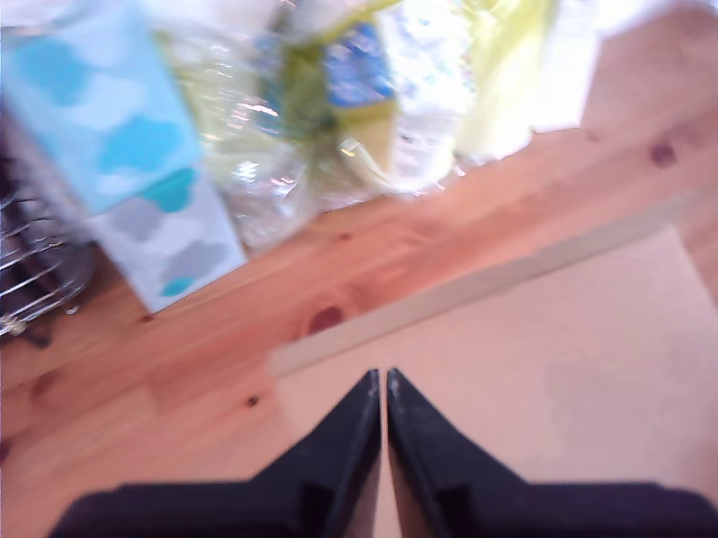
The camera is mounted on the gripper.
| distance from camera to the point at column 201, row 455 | 38 centimeters |
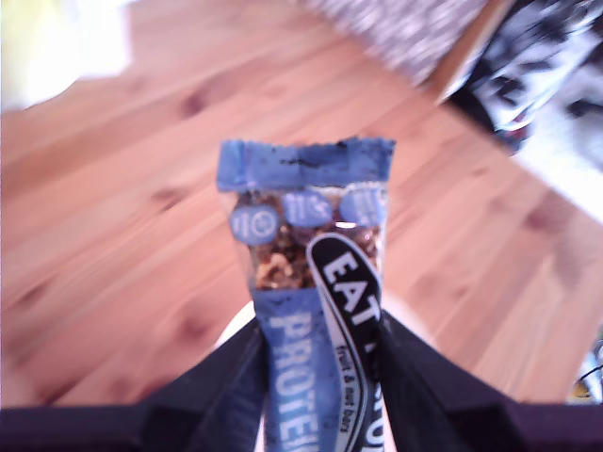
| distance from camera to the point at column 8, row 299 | 35 centimeters |
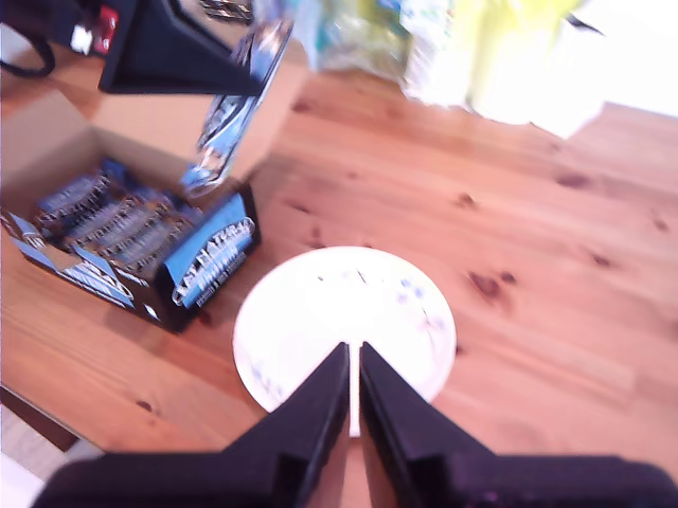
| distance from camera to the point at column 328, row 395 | 10 centimeters |
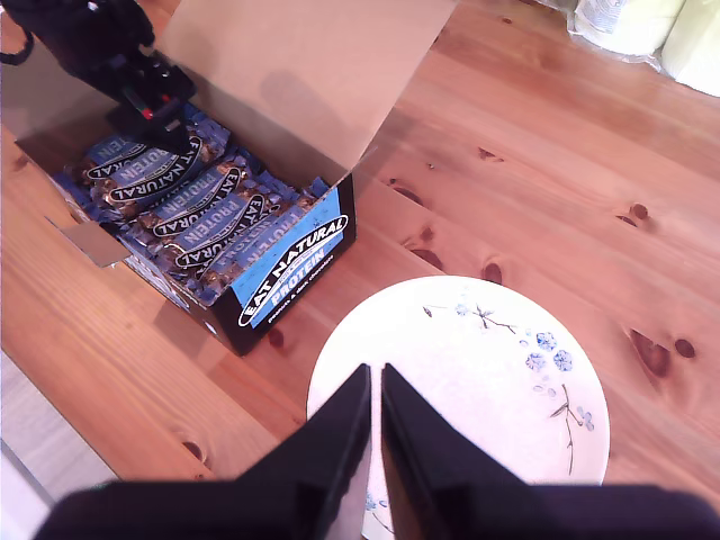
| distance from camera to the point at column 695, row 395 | 37 centimeters |
